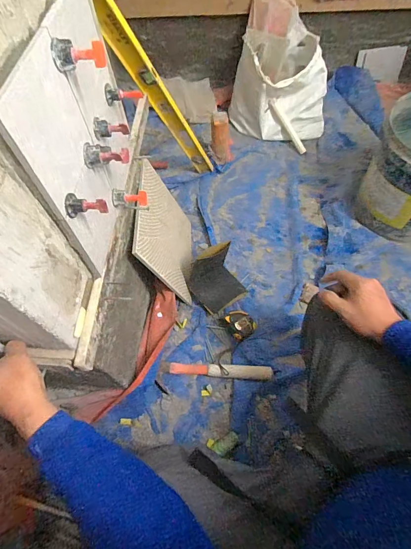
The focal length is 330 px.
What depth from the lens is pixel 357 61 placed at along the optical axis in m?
1.34

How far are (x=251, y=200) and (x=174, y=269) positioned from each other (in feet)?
1.44

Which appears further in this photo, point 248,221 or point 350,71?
point 350,71

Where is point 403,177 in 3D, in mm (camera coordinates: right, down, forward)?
(507, -249, 838)

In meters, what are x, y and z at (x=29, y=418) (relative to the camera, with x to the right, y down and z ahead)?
(-0.201, 0.165, 0.375)

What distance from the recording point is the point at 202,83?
1393mm

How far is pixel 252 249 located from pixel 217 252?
171mm

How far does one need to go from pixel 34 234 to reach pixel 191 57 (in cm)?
128.9

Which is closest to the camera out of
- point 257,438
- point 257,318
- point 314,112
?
point 257,438

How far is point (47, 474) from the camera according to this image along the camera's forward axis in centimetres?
37.9

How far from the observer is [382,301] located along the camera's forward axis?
1.659 ft

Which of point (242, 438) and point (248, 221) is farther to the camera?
point (248, 221)

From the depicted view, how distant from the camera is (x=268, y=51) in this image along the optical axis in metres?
1.12

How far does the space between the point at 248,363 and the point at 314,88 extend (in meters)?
0.98

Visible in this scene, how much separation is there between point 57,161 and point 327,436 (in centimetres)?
55.1

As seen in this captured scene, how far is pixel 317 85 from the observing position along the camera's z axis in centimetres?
115.1

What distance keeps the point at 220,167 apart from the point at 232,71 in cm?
47.8

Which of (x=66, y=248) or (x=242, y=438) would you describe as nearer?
(x=66, y=248)

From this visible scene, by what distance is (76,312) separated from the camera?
1.600ft

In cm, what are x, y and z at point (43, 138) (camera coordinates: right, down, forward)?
(-18.0, -15.1, 36.3)

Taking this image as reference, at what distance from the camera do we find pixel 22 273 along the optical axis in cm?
35.8

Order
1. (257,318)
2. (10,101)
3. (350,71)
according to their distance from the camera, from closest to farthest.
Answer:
1. (10,101)
2. (257,318)
3. (350,71)

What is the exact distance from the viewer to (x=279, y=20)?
1.10 metres
